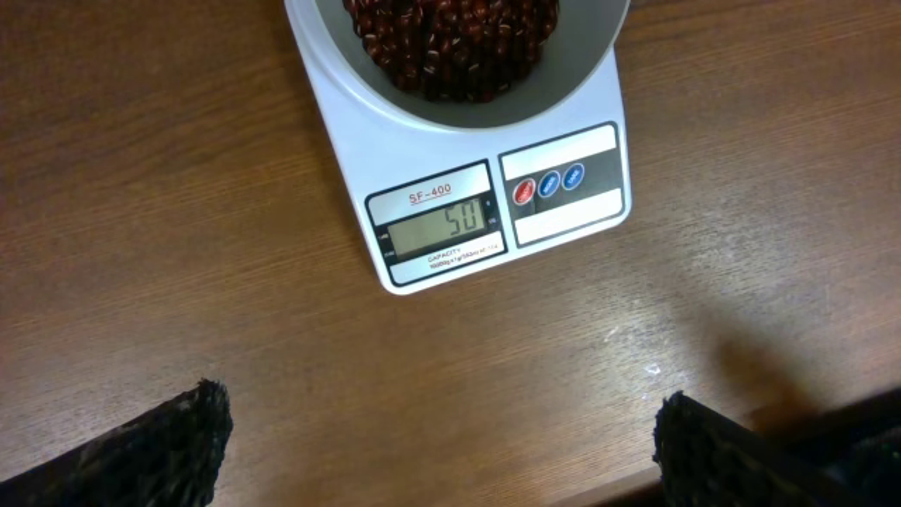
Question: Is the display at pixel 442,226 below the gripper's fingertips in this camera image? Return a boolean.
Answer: False.

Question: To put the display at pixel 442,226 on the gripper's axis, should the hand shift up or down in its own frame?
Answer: Shift down.

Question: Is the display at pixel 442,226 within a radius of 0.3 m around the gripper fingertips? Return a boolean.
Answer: True

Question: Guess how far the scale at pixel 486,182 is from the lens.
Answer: That's 0.245 m.

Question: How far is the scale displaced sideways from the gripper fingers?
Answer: 0.019 m to the right or so.

